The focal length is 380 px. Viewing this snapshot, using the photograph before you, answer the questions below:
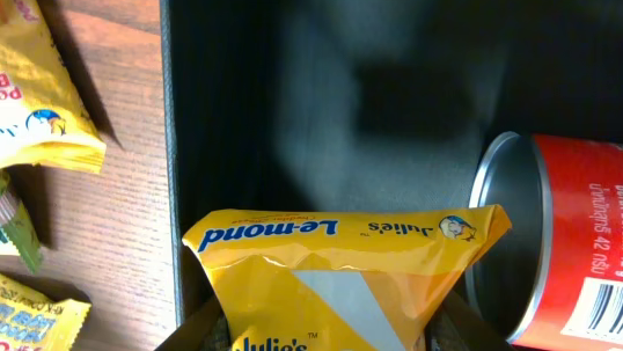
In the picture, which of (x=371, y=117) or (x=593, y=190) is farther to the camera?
(x=371, y=117)

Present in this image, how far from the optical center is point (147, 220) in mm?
192

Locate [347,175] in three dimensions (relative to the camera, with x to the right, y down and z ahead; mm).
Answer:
(16, 0, 162)

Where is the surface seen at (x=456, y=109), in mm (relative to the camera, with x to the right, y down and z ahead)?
(57, -26, 146)

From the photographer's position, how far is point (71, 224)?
0.660 ft

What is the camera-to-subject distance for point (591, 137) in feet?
0.459

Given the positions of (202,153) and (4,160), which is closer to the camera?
(202,153)

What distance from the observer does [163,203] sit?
18.7 cm

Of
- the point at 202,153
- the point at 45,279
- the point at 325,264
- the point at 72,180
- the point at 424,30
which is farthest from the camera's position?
the point at 45,279

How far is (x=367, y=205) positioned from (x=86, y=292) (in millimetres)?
168

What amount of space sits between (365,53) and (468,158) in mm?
59

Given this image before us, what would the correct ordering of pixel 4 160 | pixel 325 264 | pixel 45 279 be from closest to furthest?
pixel 325 264
pixel 4 160
pixel 45 279

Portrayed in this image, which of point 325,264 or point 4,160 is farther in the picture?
point 4,160

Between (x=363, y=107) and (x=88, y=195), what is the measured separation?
5.69 inches

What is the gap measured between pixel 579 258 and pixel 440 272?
1.70 inches

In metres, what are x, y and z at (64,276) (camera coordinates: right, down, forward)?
(-0.137, 0.056, 0.214)

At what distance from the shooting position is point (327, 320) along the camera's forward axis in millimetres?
74

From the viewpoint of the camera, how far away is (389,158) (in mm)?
157

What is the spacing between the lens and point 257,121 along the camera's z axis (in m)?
0.150

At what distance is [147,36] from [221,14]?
0.239 ft

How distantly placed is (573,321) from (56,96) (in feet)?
0.649

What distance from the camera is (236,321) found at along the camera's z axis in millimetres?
77

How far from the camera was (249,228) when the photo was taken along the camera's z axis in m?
0.081
